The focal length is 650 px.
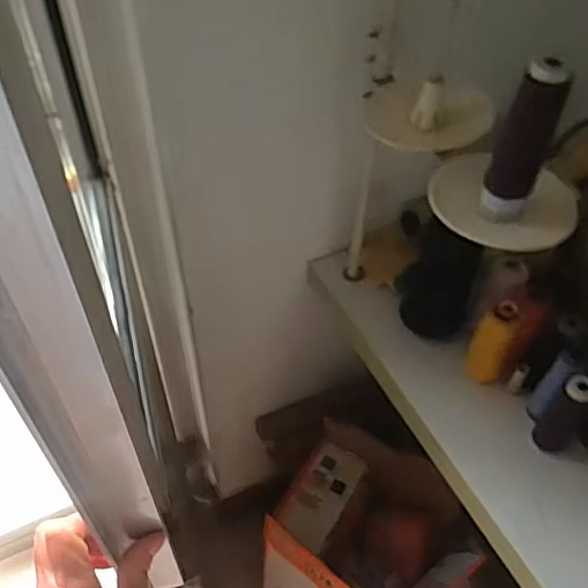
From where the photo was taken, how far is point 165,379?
1188mm

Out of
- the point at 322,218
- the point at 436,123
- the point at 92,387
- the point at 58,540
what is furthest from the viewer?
the point at 322,218

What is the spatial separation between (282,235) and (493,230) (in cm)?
41.8

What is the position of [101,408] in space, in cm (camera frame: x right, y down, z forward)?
(-8.4, 5.0, 27.2)

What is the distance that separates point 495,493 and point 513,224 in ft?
1.069

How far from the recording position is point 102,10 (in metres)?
0.705

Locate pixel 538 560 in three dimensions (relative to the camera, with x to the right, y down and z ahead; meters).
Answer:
(0.264, 0.290, 0.696)

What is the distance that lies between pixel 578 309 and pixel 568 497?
227mm

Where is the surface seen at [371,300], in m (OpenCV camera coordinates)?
(0.103, 0.014, 0.916)

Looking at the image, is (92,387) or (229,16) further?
(229,16)

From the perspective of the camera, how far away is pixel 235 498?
1.373 metres

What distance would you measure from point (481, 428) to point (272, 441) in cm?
51.2

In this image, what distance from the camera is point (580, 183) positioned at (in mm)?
807

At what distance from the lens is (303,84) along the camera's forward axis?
2.683 ft

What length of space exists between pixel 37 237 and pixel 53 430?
111 millimetres

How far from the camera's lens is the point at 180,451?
50.14 inches

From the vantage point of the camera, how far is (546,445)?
0.776m

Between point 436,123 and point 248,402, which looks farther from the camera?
point 248,402

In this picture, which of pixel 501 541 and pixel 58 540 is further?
pixel 501 541

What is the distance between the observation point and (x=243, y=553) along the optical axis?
1.300 metres

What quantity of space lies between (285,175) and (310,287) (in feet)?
0.576

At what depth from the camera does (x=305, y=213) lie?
36.87 inches

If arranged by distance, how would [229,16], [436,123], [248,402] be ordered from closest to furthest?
1. [436,123]
2. [229,16]
3. [248,402]
